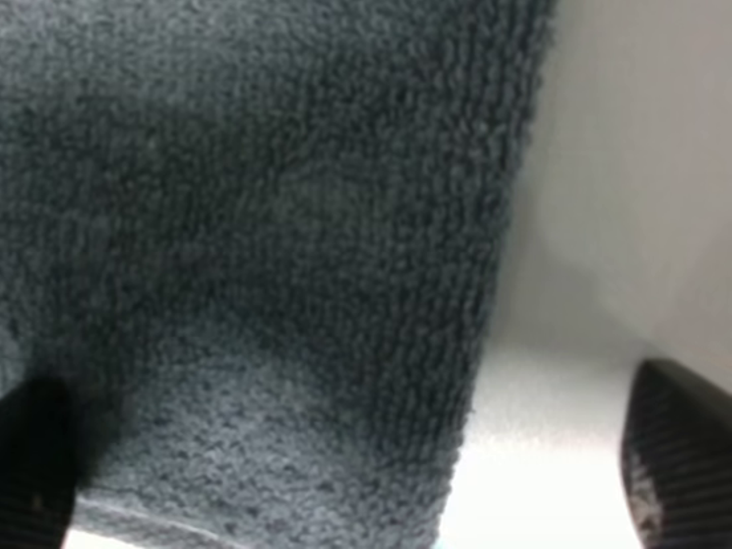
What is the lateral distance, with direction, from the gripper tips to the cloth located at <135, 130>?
left: 2.8 centimetres

